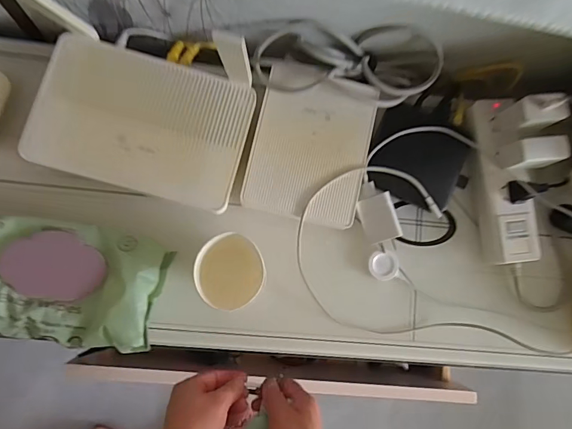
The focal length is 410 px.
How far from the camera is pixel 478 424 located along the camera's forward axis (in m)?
0.914

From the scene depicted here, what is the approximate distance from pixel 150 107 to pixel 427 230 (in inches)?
13.84

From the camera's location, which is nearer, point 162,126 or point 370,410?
point 162,126

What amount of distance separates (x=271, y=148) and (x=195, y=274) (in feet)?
0.562

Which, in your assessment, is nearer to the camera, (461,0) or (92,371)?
(461,0)

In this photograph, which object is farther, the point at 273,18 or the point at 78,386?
the point at 78,386

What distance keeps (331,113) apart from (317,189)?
0.289 feet

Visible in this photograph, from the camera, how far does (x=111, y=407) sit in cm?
88.5

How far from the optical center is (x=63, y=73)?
438mm

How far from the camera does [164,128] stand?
1.456ft

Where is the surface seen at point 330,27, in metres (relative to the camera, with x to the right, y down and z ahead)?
(0.050, -0.210, 0.465)

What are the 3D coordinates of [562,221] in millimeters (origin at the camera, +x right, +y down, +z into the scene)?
(333, 9, 500)

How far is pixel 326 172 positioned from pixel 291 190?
0.045 metres

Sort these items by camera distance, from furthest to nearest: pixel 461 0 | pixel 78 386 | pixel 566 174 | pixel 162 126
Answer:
1. pixel 78 386
2. pixel 566 174
3. pixel 162 126
4. pixel 461 0

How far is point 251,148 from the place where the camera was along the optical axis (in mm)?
470

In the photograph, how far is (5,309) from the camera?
1.298ft

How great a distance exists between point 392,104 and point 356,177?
0.098 meters

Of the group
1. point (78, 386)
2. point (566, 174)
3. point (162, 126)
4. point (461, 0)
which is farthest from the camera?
point (78, 386)

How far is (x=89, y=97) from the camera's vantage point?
438 mm

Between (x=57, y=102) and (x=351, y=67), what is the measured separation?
0.324 metres

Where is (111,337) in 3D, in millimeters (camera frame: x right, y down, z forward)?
(-167, 118, 397)

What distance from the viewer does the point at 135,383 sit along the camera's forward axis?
896 millimetres

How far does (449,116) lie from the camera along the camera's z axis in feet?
1.660
